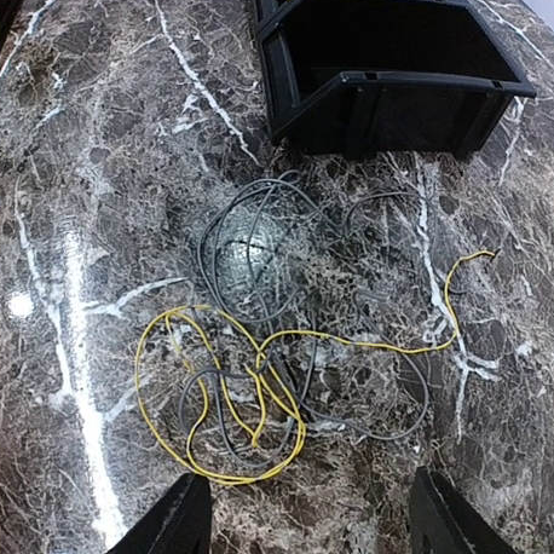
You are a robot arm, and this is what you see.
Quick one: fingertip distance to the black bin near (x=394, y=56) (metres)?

about 0.346 m

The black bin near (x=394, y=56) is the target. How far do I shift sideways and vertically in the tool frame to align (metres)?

0.073 m to the right and 0.129 m up

